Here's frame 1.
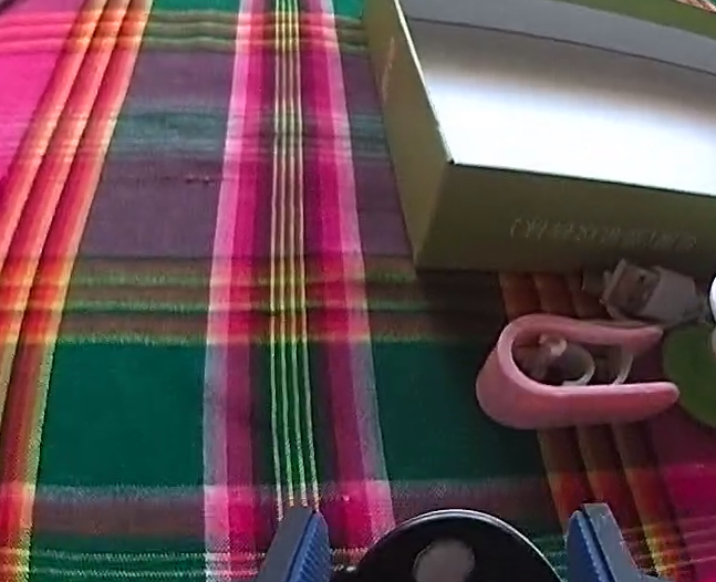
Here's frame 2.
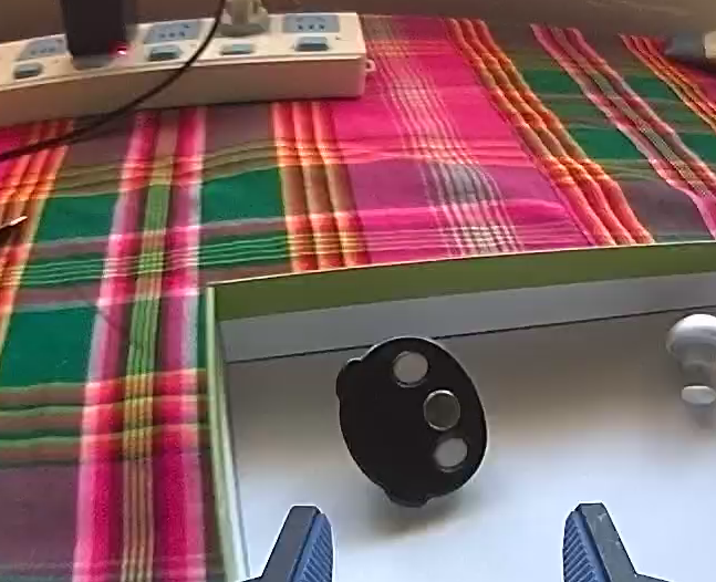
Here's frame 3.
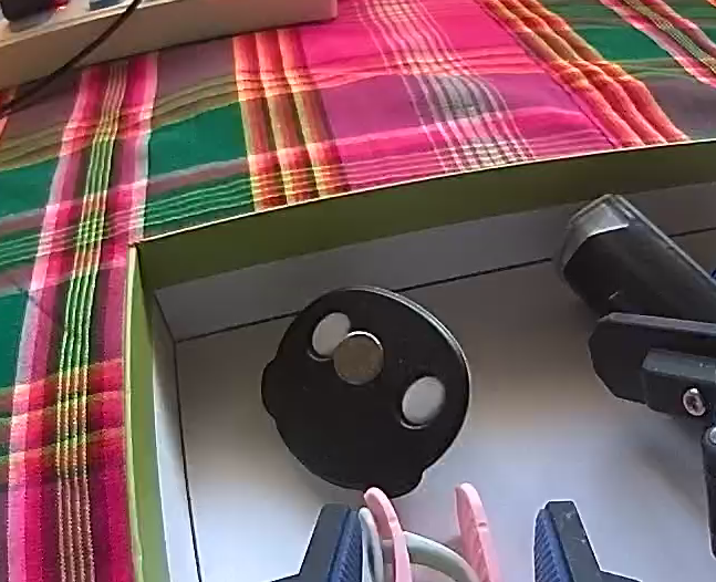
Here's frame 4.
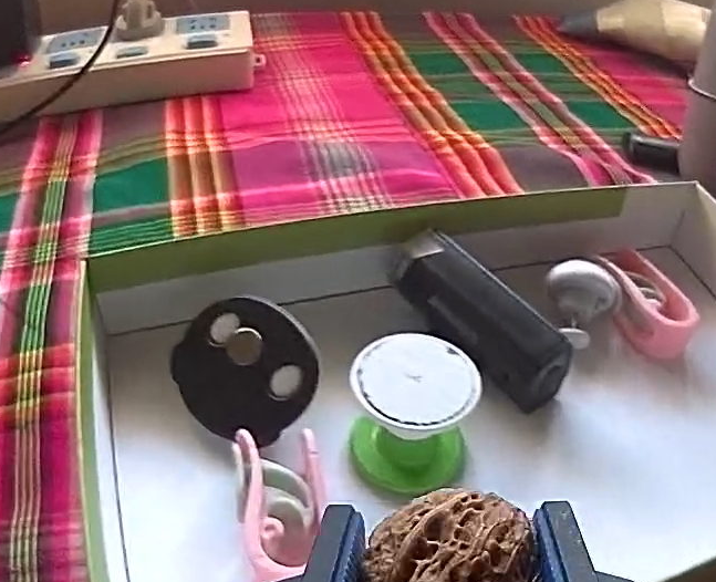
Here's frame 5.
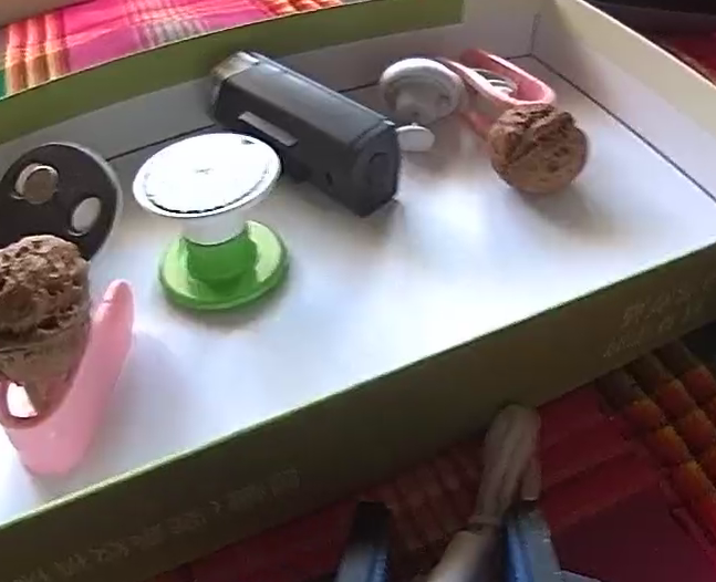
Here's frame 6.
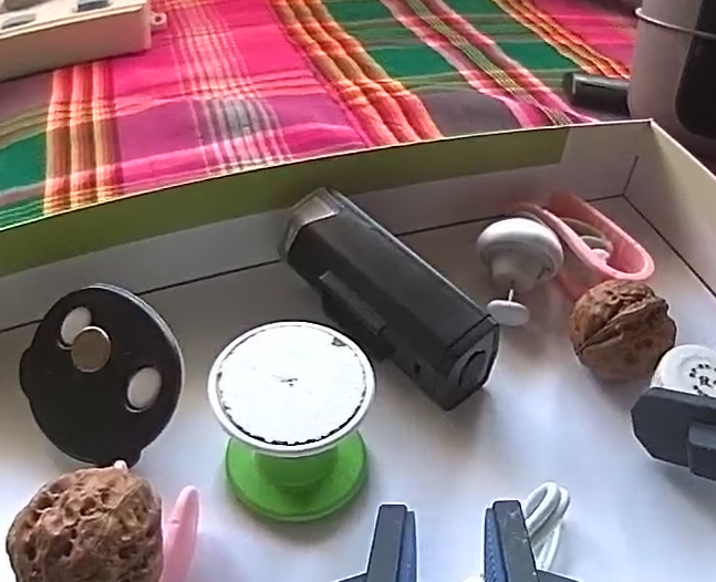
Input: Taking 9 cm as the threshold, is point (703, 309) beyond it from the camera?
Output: yes
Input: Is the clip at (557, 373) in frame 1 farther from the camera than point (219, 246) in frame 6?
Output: no
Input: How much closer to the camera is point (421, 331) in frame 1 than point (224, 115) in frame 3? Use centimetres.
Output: 8.4 cm
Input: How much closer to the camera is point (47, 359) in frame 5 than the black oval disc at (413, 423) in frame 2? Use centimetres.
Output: 6.1 cm
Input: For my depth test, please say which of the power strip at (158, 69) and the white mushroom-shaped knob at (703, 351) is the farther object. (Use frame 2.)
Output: the power strip
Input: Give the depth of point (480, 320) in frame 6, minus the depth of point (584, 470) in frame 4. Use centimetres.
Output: -3.4 cm
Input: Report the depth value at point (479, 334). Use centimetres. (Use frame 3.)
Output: 16.8 cm
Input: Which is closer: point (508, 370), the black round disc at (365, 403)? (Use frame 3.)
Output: the black round disc at (365, 403)
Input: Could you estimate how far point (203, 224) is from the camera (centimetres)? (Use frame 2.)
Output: 27.9 cm
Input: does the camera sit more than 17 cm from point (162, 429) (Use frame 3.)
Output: no
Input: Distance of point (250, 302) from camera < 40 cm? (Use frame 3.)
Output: yes
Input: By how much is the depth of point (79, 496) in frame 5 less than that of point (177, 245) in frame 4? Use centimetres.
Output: 11.9 cm
